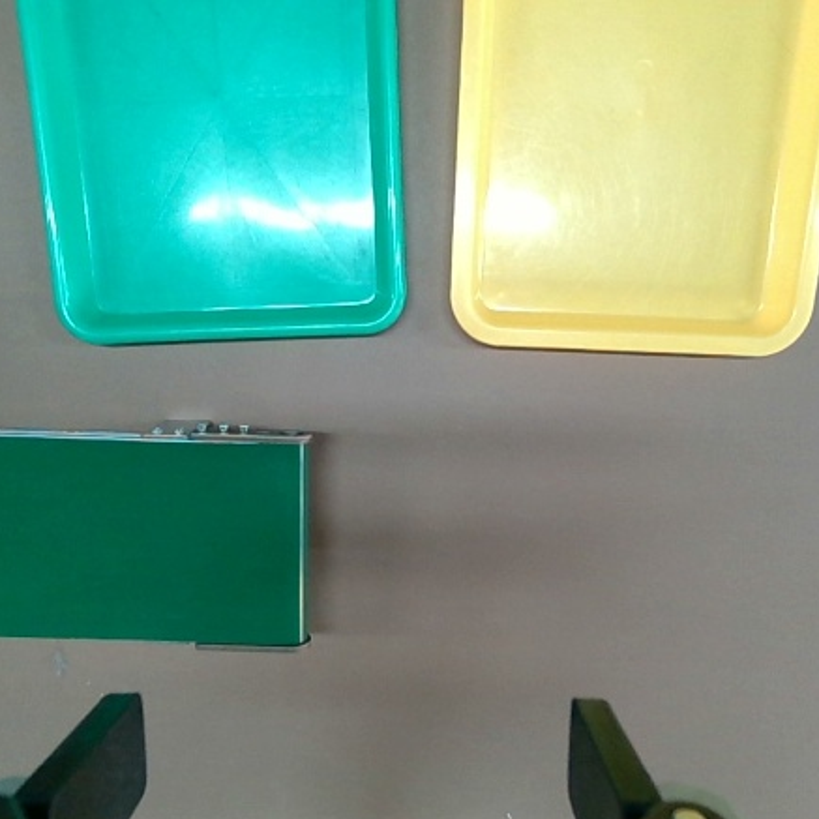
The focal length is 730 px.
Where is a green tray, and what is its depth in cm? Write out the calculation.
Pixel: (216, 135)
Edge pixels: (40, 173), (399, 160)
Apparent span = √((399 − 40)² + (173 − 160)²) = 359 px
Real span ≈ 25.2 cm
Distance from the camera = focal length × real span / apparent span = 730 × 25.2 / 359 = 51.2 cm
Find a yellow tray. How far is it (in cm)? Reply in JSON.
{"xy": [645, 145], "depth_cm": 52.4}
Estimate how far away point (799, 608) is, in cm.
60.0
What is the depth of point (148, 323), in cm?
53.5
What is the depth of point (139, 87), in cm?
51.3
